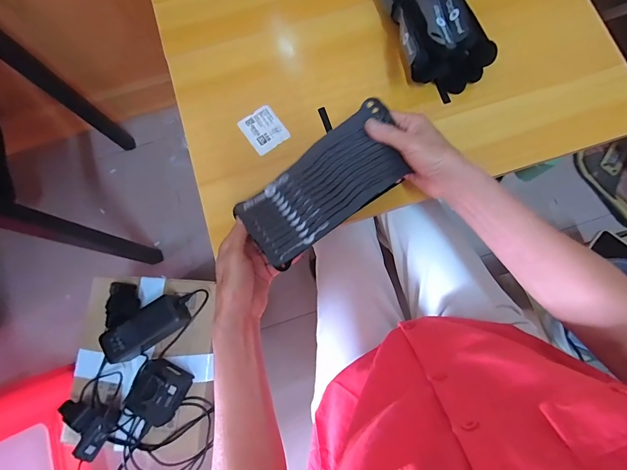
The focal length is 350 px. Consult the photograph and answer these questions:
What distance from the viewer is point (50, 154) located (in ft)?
3.612

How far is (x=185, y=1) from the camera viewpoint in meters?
0.525

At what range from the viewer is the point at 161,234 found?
0.979m

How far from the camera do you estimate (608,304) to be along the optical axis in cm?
29.2

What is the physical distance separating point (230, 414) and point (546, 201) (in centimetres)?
94.1

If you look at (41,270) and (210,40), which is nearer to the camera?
(210,40)

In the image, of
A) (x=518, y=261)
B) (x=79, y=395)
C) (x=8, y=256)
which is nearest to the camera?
(x=518, y=261)

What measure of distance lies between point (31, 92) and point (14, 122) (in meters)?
0.088

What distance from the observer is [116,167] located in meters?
1.029

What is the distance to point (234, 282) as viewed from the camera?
0.362 metres

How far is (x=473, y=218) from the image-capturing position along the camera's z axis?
1.153 ft

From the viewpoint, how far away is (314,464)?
412 mm

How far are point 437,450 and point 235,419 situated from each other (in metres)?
0.181

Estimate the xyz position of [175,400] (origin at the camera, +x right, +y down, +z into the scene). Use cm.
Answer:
(-22.1, 26.4, 58.0)

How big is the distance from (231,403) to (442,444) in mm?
190

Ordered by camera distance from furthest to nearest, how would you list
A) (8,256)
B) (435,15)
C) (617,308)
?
(8,256), (435,15), (617,308)

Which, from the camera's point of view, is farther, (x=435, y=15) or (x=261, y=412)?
(x=435, y=15)

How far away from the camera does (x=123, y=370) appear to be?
0.623m

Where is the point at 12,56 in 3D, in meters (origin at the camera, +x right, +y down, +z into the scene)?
(-0.553, -0.331, 0.662)

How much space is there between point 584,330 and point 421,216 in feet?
0.741

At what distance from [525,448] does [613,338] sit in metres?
0.152

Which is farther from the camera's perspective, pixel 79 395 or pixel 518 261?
pixel 79 395

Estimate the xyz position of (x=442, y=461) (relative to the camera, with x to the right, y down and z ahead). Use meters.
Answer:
(0.087, 0.151, 0.234)
